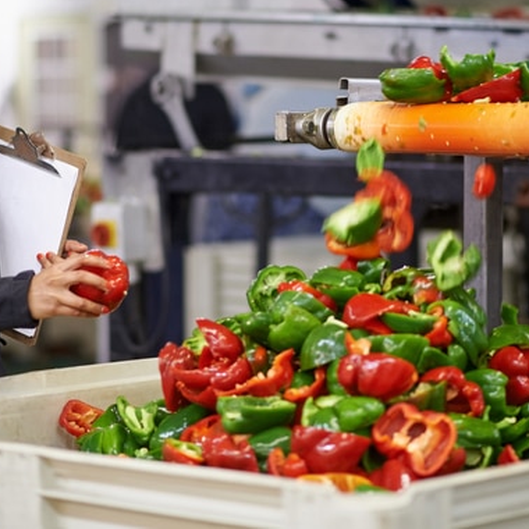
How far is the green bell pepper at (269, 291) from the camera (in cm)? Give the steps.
Opposite edges: (250, 308), (301, 269)
Actual span ≈ 10.4 cm
Span in the image = √((301 - 250)² + (308 - 269)²) = 64 px
Focal length ≈ 1400 px
Distance = focal length × actual span / span in the image = 1400 × 10.4 / 64 = 227.5 cm
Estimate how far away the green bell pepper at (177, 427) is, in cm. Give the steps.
Opposite edges: (149, 452), (202, 407)
Actual span ≈ 10.6 cm
Span in the image = √((202 - 149)² + (452 - 407)²) = 70 px
Distance = focal length × actual span / span in the image = 1400 × 10.6 / 70 = 212.0 cm
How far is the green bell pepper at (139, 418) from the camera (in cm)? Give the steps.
Opposite edges: (118, 397), (146, 444)
Actual span ≈ 8.7 cm
Span in the image = √((146 - 118)² + (444 - 397)²) = 55 px
Distance = focal length × actual span / span in the image = 1400 × 8.7 / 55 = 221.5 cm
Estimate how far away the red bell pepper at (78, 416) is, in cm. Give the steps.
Opposite edges: (88, 403), (66, 433)
Actual span ≈ 6.3 cm
Span in the image = √((88 - 66)² + (433 - 403)²) = 37 px
Distance = focal length × actual span / span in the image = 1400 × 6.3 / 37 = 238.4 cm
